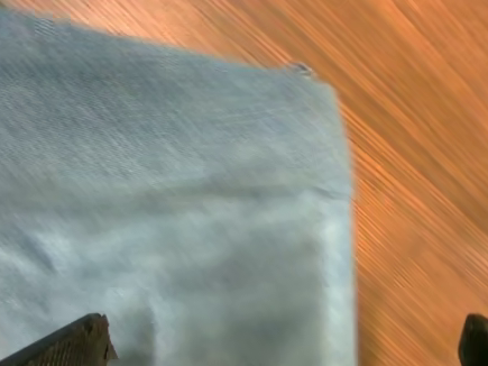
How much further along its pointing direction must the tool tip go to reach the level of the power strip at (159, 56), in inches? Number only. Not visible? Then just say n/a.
n/a
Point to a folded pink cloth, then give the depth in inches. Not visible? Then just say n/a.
n/a
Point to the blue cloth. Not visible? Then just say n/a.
(129, 179)
